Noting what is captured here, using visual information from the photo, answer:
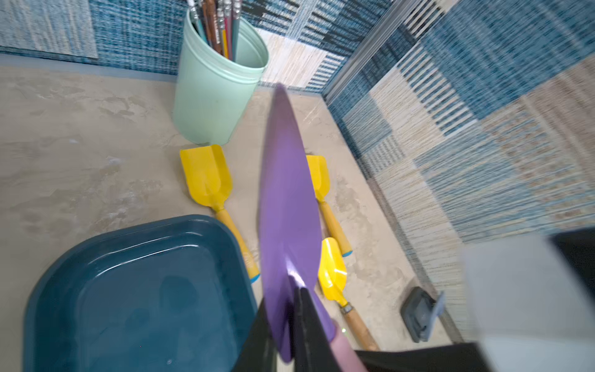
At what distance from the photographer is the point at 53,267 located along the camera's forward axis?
6.36 inches

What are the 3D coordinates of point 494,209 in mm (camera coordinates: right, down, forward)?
(429, 55, 430)

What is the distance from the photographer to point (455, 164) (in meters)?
0.469

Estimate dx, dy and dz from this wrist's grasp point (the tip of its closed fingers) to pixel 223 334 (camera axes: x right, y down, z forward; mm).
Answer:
(-76, 122, 153)

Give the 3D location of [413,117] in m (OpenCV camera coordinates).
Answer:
(0.317, -0.149, 0.522)

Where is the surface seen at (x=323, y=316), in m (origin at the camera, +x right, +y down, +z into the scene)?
(0.015, 0.053, 0.086)

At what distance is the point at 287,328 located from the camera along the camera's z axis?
0.076 meters

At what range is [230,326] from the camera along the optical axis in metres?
0.252

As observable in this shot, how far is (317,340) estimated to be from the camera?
0.064 meters

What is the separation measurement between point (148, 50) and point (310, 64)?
36.9 centimetres

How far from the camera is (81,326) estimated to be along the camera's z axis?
0.196m

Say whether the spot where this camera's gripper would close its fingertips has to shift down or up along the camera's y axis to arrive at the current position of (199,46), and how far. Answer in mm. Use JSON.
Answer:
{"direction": "up", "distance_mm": 196}

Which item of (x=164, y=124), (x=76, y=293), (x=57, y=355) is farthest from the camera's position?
(x=164, y=124)

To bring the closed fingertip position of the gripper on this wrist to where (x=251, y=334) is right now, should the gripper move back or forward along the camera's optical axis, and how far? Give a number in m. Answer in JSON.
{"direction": "back", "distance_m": 0.028}

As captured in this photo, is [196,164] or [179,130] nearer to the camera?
[196,164]

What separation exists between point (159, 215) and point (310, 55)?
487mm

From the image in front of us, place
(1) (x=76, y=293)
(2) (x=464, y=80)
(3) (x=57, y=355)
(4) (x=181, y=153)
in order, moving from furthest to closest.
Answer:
(2) (x=464, y=80)
(4) (x=181, y=153)
(1) (x=76, y=293)
(3) (x=57, y=355)

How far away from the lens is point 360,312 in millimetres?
372

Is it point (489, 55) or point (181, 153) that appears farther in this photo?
point (489, 55)

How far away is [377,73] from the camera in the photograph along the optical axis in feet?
1.888

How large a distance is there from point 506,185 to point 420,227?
192 millimetres

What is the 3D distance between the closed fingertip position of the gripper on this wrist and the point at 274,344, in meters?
0.028

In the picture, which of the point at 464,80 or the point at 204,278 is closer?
the point at 204,278

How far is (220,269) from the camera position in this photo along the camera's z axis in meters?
0.266

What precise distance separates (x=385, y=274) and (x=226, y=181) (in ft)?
1.256

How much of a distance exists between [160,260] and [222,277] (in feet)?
0.248

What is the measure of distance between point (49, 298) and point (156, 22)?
369 millimetres
